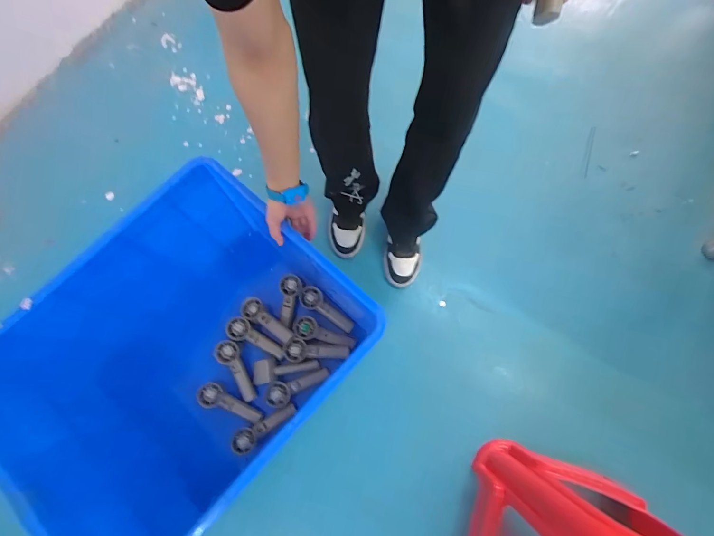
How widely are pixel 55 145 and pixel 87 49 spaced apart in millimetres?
364

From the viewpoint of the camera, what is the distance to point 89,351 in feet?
2.226

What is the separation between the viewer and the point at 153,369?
78.8cm

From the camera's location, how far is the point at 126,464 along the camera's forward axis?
70.4 cm

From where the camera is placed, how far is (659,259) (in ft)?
3.160

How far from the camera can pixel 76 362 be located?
0.660 metres

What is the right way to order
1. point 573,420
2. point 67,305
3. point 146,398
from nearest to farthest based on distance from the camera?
point 67,305, point 146,398, point 573,420

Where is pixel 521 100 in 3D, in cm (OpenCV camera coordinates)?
(56.7, -58.1, 119.7)

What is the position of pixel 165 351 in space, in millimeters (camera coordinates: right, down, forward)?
(-447, 195, 810)

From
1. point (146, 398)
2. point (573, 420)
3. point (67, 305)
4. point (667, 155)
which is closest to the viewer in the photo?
point (67, 305)

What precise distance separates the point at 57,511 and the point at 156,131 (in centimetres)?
101.8

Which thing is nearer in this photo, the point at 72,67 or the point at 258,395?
the point at 258,395

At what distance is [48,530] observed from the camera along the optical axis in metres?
0.566

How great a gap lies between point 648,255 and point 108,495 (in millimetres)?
1411

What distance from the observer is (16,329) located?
0.578 m

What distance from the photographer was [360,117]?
61.9cm

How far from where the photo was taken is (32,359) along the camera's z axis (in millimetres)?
599

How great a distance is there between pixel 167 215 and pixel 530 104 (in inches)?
47.05

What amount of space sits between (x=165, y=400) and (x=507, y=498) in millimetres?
759

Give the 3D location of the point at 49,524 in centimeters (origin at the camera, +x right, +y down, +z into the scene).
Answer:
(-50.8, 42.3, 57.1)

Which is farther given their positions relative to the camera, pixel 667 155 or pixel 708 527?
pixel 667 155

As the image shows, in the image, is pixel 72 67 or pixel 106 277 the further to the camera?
pixel 72 67

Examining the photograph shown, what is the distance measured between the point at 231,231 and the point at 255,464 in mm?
573
